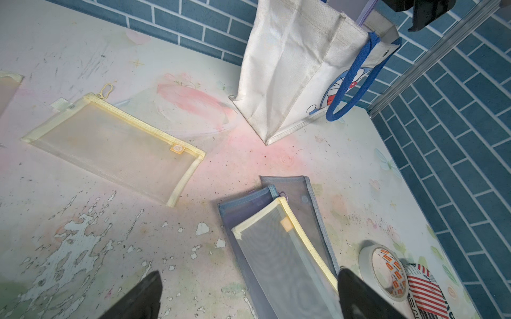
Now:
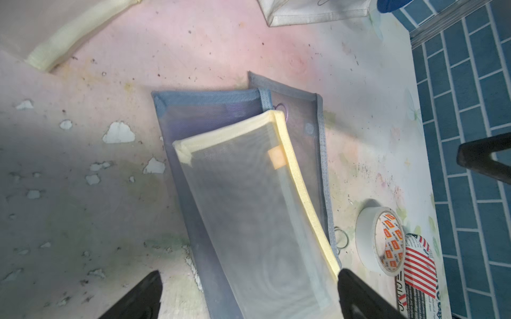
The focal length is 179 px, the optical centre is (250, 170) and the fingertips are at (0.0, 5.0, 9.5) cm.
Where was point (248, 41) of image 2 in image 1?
[256, 158]
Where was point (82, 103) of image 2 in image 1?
[185, 217]
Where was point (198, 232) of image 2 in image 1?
[249, 280]
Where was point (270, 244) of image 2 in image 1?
[293, 281]
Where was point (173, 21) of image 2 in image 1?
[218, 162]
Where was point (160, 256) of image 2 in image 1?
[230, 297]
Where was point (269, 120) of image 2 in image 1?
[277, 203]
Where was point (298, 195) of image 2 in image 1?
[305, 246]
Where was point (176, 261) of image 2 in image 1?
[239, 300]
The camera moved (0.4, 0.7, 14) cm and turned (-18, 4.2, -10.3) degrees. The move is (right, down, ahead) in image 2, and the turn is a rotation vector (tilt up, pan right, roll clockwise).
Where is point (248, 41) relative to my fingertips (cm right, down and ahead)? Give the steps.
Same point in image 1: (256, 158)
Lens distortion: small, but non-square pixels can throw off triangulation
Estimated depth: about 22.0 cm
Right of the camera: about -0.2 cm
Down from the camera: about -14.9 cm
Offset = (right, down, depth) - fingertips = (-0.2, -14.9, 22.0) - (0.0, 5.0, 9.5) = (-0.2, -19.9, 12.5) cm
Between the fingers? no
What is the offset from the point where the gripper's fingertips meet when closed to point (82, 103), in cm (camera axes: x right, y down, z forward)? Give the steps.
Same point in image 1: (185, 217)
Lens distortion: small
Without the rotation = (185, 217) rotated by (18, -4.2, 10.3) degrees = (169, 147)
Shift in x = 169 - 82 = 87 px
Pixels from centre = 169 - 250 = -81 px
Depth = (focal length * move right - pixels from centre * move ahead) / shift = (179 * 0.4 - (-81) * 14) / 87 = (71.6 - (-1134)) / 87 = 1205.6 / 87 = 13.9 cm
Right of the camera: about -13.0 cm
Down from the camera: about -4.9 cm
Offset = (right, down, depth) - fingertips = (-13.0, -4.9, 13.9) - (0.0, 5.0, 9.5) = (-13.0, -9.9, 4.4) cm
Between the fingers? no
